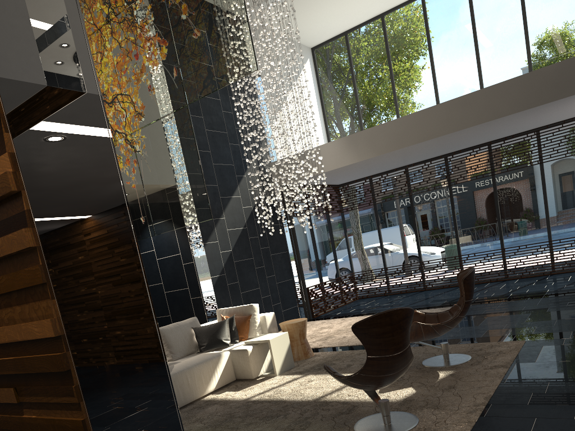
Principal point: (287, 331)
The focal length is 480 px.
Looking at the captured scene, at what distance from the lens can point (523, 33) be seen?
8919 millimetres

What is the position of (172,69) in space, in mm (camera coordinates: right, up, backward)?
(-571, 1306, -2409)

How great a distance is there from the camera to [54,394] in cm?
136

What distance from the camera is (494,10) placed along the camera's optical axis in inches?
357

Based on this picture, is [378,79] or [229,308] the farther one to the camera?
[378,79]

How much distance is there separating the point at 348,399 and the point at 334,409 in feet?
0.83

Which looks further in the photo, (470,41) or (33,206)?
(470,41)

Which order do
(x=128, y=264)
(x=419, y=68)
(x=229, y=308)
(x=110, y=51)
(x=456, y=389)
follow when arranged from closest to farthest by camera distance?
(x=128, y=264)
(x=110, y=51)
(x=456, y=389)
(x=229, y=308)
(x=419, y=68)

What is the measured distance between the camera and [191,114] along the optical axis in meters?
7.86

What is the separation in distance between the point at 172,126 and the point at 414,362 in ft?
12.0

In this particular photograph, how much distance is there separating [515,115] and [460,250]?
3.36 m

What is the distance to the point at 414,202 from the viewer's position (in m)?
10.8

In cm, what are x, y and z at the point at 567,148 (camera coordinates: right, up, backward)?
(519, 339, -896)

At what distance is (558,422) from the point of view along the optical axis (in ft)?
10.3

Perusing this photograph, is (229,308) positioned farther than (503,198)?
No

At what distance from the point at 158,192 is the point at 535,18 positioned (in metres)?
9.40

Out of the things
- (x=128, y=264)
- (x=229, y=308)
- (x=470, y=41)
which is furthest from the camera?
(x=470, y=41)

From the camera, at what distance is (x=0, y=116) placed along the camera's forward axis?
1.19 meters

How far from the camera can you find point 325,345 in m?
7.08

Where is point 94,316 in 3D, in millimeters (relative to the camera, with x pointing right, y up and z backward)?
(-541, 42, -1353)

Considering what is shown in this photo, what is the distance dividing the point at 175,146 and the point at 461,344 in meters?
4.15

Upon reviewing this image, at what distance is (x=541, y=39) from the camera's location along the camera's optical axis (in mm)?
8791

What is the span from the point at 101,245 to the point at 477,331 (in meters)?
5.53
